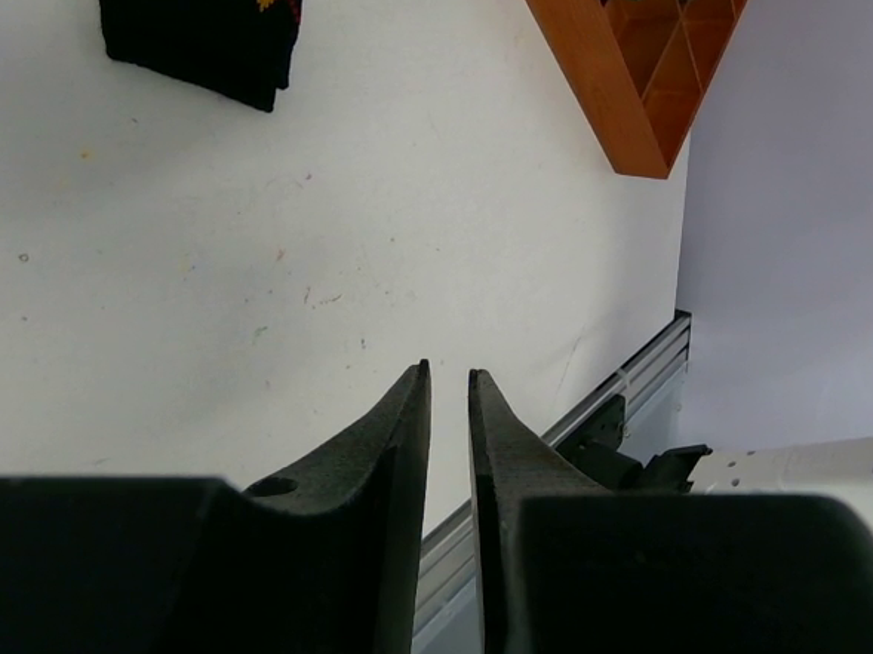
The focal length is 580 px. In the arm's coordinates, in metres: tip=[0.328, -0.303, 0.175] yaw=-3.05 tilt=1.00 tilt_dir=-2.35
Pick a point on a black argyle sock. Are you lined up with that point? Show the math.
Black argyle sock: at (209, 18)
Spot straight below the gripper: (171, 274)
Error right in the image ≈ 0.023 m
Error up in the image ≈ 0.102 m
Image right, in the arm's axes = (cos(yaw), sin(yaw)) = (cos(-3.05), sin(-3.05)) = (-0.996, -0.091)
Image up, in the arm's axes = (-sin(yaw), cos(yaw)) = (0.091, -0.996)
Move = error right × image right + error up × image up = 0.023 × (-0.996, -0.091) + 0.102 × (0.091, -0.996) = (-0.014, -0.104) m
New position = tip + move = (0.328, -0.303) + (-0.014, -0.104) = (0.314, -0.407) m
Distance to move = √((-0.014)² + (-0.104)²) = 0.105 m
Lined up (within 0.02 m)? 0.105 ≥ 0.02, so no
